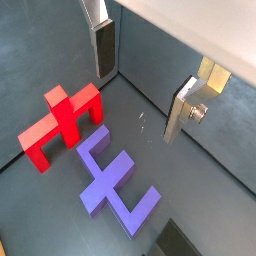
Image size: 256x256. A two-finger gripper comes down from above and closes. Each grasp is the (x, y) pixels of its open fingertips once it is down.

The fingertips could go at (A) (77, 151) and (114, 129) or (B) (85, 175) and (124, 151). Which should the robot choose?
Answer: B

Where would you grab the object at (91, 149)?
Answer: [[85, 222], [103, 167]]

